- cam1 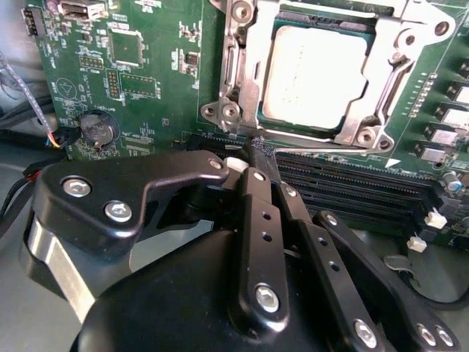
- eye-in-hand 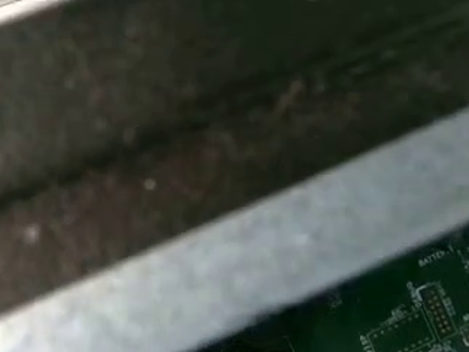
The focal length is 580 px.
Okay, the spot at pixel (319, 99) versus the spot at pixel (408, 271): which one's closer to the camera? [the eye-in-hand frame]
The spot at pixel (319, 99).
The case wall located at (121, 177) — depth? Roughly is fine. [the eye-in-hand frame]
0.03 m.
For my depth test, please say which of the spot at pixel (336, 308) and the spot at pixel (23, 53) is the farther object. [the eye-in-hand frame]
The spot at pixel (336, 308).
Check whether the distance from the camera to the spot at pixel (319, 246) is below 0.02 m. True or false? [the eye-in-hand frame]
False.
